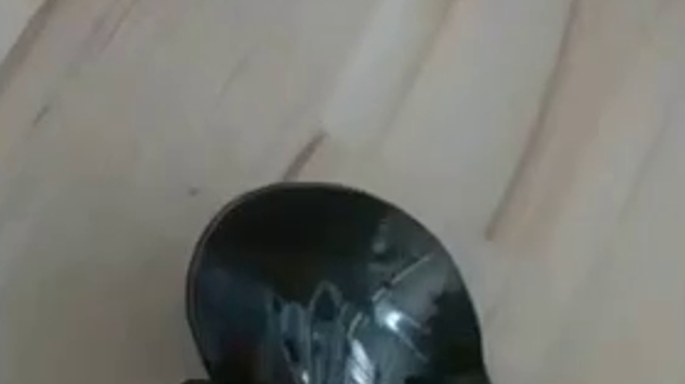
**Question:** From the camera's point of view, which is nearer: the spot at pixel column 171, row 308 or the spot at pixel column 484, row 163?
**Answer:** spot at pixel column 171, row 308

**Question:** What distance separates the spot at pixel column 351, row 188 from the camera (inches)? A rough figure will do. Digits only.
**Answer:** 5

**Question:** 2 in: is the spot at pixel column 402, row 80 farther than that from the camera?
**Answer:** yes

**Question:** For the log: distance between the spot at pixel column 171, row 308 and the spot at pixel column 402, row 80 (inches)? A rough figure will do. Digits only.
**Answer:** 2

